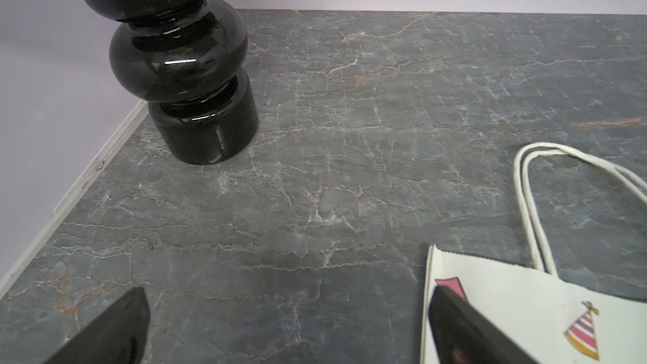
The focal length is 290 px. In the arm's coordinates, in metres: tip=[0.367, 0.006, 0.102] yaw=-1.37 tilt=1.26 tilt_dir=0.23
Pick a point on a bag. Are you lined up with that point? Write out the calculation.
Bag: at (610, 344)
Where the gripper would land if lowered straight down: (299, 361)
Offset right in the picture ≈ 0.162 m
Offset up in the picture ≈ 0.003 m
Picture right, in the arm's axes = (cos(yaw), sin(yaw)) = (cos(-1.37), sin(-1.37)) = (0.199, -0.980)
Picture up, in the arm's axes = (-sin(yaw), cos(yaw)) = (0.980, 0.199)
Move = offset right * picture right + offset up * picture up = 0.162 * (0.199, -0.980) + 0.003 * (0.980, 0.199) = (0.035, -0.158) m
New position = tip + move = (0.367, 0.006) + (0.035, -0.158) = (0.402, -0.152) m
Distance to move = sqrt(0.035^2 + (-0.158)^2) = 0.162 m
Lined up (within 0.02 m)? 0.162 >= 0.02, so no
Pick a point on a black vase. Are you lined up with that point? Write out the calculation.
Black vase: at (183, 65)
Where the gripper would land if lowered straight down: (299, 361)
Offset right in the picture ≈ -0.068 m
Offset up in the picture ≈ 0.147 m
Picture right, in the arm's axes = (cos(yaw), sin(yaw)) = (cos(-1.37), sin(-1.37)) = (0.199, -0.980)
Picture up, in the arm's axes = (-sin(yaw), cos(yaw)) = (0.980, 0.199)
Move = offset right * picture right + offset up * picture up = -0.068 * (0.199, -0.980) + 0.147 * (0.980, 0.199) = (0.131, 0.096) m
New position = tip + move = (0.367, 0.006) + (0.131, 0.096) = (0.498, 0.102) m
Distance to move = sqrt(0.131^2 + 0.096^2) = 0.162 m
Lined up (within 0.02 m)? 0.162 >= 0.02, so no
